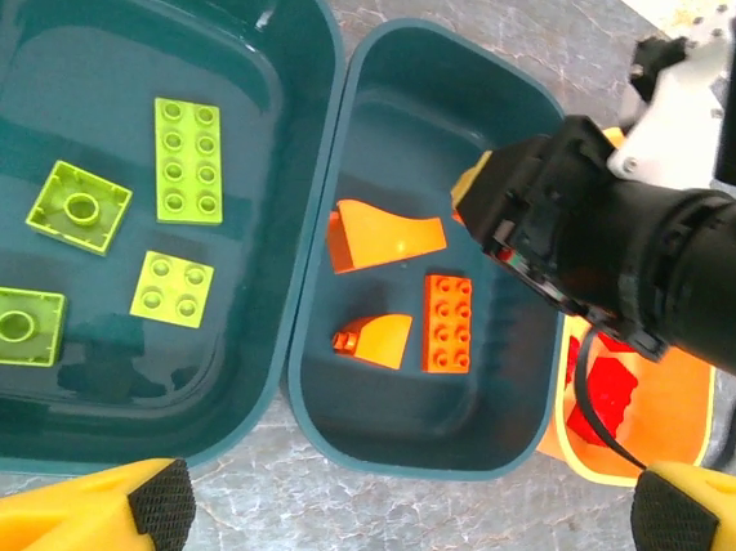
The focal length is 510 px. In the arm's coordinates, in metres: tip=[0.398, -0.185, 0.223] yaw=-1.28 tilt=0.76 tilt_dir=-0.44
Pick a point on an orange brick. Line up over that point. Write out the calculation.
Orange brick: at (447, 295)
Where the gripper would land: (219, 399)
Offset right in the picture ≈ 0.147 m
Offset up in the picture ≈ 0.058 m
Picture right, in the arm's axes = (cos(yaw), sin(yaw)) = (cos(-1.28), sin(-1.28)) = (0.287, -0.958)
Picture up, in the arm's axes = (-sin(yaw), cos(yaw)) = (0.958, 0.287)
Move = offset right × picture right + offset up × picture up = 0.147 × (0.287, -0.958) + 0.058 × (0.958, 0.287) = (0.098, -0.124) m
Goal = tip + move = (0.398, -0.185) + (0.098, -0.124) = (0.496, -0.309) m
Distance to move = √(0.098² + (-0.124)²) = 0.158 m
Lined up before the move (within 0.02 m)? 0.158 ≥ 0.02, so no
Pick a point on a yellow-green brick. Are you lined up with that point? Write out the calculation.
Yellow-green brick: at (173, 283)
Where the gripper would land: (219, 399)
Offset right in the picture ≈ -0.020 m
Offset up in the picture ≈ 0.057 m
Picture right, in the arm's axes = (cos(yaw), sin(yaw)) = (cos(-1.28), sin(-1.28)) = (0.287, -0.958)
Picture up, in the arm's axes = (-sin(yaw), cos(yaw)) = (0.958, 0.287)
Move = offset right × picture right + offset up × picture up = -0.020 × (0.287, -0.958) + 0.057 × (0.958, 0.287) = (0.049, 0.036) m
Goal = tip + move = (0.398, -0.185) + (0.049, 0.036) = (0.447, -0.149) m
Distance to move = √(0.049² + 0.036²) = 0.061 m
Lined up (within 0.02 m)? 0.061 ≥ 0.02, so no
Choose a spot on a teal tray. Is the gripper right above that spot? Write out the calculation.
Teal tray: at (431, 102)
Where the gripper would land: (219, 399)
Offset right in the picture ≈ 0.135 m
Offset up in the picture ≈ 0.188 m
Picture right, in the arm's axes = (cos(yaw), sin(yaw)) = (cos(-1.28), sin(-1.28)) = (0.287, -0.958)
Picture up, in the arm's axes = (-sin(yaw), cos(yaw)) = (0.958, 0.287)
Move = offset right × picture right + offset up × picture up = 0.135 × (0.287, -0.958) + 0.188 × (0.958, 0.287) = (0.219, -0.075) m
Goal = tip + move = (0.398, -0.185) + (0.219, -0.075) = (0.617, -0.260) m
Distance to move = √(0.219² + (-0.075)²) = 0.231 m
Lined up (within 0.02 m)? 0.231 ≥ 0.02, so no
